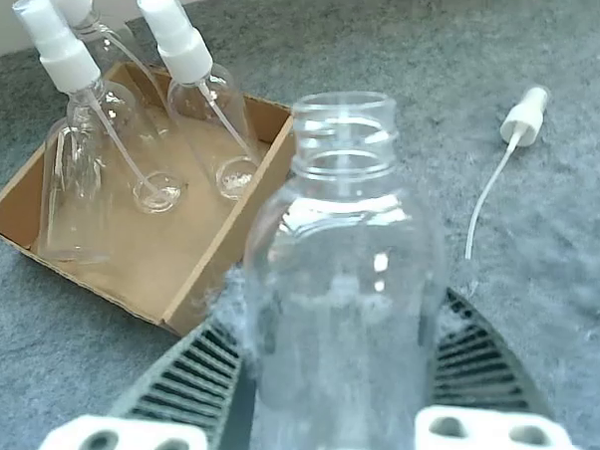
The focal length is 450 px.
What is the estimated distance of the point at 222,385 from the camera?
94mm

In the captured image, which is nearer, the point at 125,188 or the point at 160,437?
the point at 160,437

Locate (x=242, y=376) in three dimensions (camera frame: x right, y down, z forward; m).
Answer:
(-0.013, 0.034, 0.101)

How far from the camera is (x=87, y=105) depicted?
24.1 cm

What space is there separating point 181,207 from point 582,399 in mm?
265

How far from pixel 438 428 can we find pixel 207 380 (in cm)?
4.7

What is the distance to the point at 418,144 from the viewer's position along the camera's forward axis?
0.32m

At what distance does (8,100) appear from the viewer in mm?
394

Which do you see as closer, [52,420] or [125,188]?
[52,420]

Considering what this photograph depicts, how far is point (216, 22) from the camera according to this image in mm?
408

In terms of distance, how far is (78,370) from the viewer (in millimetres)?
271

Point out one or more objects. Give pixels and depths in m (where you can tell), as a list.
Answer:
- uncapped clear bottle (346, 250)
- cardboard box (151, 265): 0.296 m

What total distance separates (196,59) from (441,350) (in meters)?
0.18

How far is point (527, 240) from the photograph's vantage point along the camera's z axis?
27.6 centimetres

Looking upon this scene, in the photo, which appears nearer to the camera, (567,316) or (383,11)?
(567,316)

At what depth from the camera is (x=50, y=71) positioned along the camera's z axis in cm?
22.3

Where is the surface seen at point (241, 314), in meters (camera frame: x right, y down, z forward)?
(-0.014, 0.022, 0.110)

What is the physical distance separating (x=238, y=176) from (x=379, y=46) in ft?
0.54
